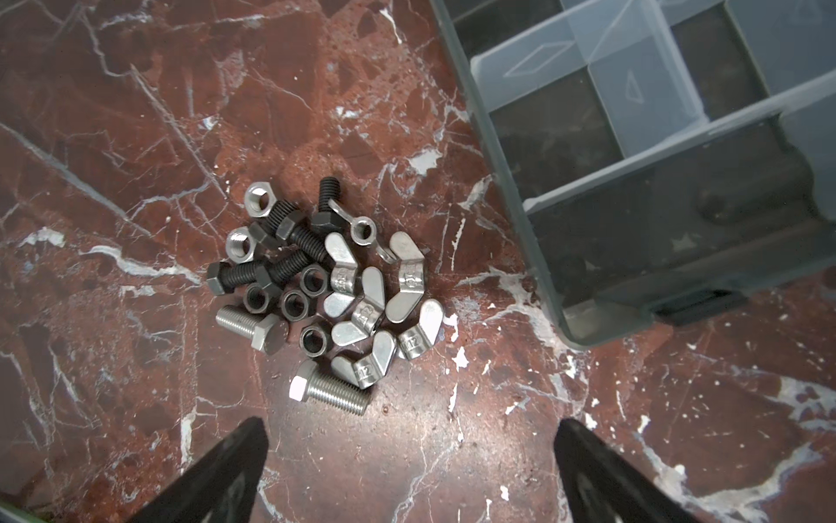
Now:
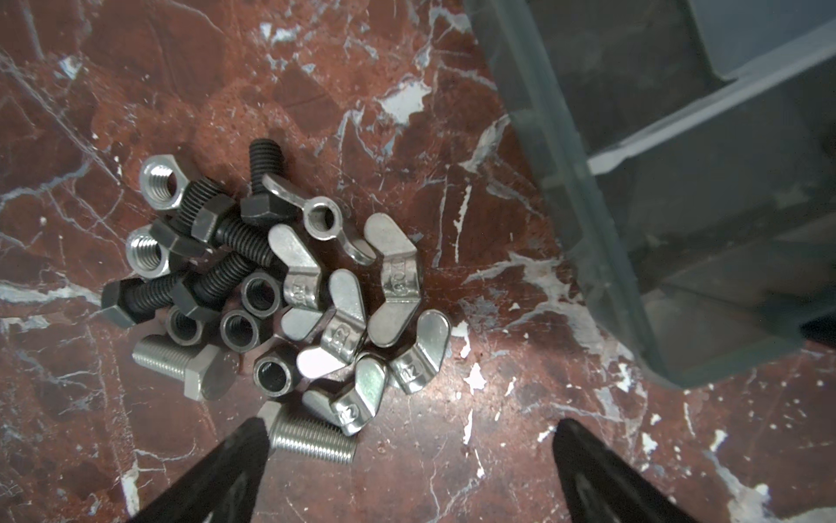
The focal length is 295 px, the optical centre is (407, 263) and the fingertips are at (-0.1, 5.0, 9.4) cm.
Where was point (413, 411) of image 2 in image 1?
[412, 381]
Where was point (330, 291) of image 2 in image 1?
[362, 281]
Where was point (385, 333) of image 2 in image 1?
[398, 313]
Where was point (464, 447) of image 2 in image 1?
[449, 414]
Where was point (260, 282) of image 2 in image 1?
[314, 272]
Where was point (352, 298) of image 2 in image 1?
[377, 287]
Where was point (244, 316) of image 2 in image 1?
[299, 295]
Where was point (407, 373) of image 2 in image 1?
[410, 343]
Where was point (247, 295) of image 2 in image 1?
[304, 280]
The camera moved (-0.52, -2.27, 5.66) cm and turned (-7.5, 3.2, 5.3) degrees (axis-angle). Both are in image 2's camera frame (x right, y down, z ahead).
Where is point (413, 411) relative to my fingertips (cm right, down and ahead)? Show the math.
Same point in image 1: (412, 381)
Lens distortion: small
With the camera's turn undone = (412, 381) rotated by (7.5, -3.2, -5.3) degrees = (404, 338)
Shift in y = 338 - 411 = -73 px
Pixels from centre = 338 - 263 = 75 px
Depth = (focal length * move down - pixels from centre * move ahead) / shift = (295 * (-2.27) - 75 * 5.66) / (-73) = (-669.65 - 424.5) / (-73) = -1094.15 / (-73) = 15.0 cm
Right of the camera ≈ 0.3 cm
Down from the camera ≈ 7.0 cm
Offset = (right, down, depth) - fingertips = (0.3, 7.0, 15.0) - (-0.1, 5.0, 9.4) = (0.4, 2.0, 5.6) cm
Would closing now pinch that exact spot? no
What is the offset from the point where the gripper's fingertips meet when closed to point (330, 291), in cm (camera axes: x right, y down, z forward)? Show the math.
Same point in image 1: (362, 281)
Lens distortion: small
With the camera's turn undone = (362, 281) rotated by (7.5, -3.2, -5.3) degrees = (345, 247)
Shift in y = 247 - 291 = -44 px
Pixels from centre = 247 - 263 = -16 px
Depth = (focal length * move down - pixels from centre * move ahead) / shift = (295 * (-2.27) - (-16) * 5.66) / (-44) = (-669.65 - (-90.56)) / (-44) = -579.09 / (-44) = 13.2 cm
Right of the camera = (x - centre x) * depth / focal length = (330 - 407) * 13.2 / 295 = -3.4 cm
Down from the camera = (y - centre y) * depth / focal length = (291 - 263) * 13.2 / 295 = 1.3 cm
Offset = (right, down, depth) - fingertips = (-3.4, 1.3, 13.2) - (-0.1, 5.0, 9.4) = (-3.3, -3.7, 3.8) cm
Would closing now pinch that exact spot? no
